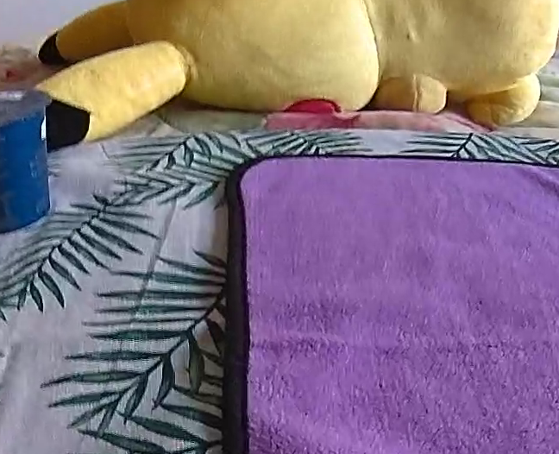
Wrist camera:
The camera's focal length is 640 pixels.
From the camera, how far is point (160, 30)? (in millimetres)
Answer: 485mm
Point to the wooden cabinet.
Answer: can't see any wooden cabinet
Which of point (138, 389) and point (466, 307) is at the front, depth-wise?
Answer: point (138, 389)
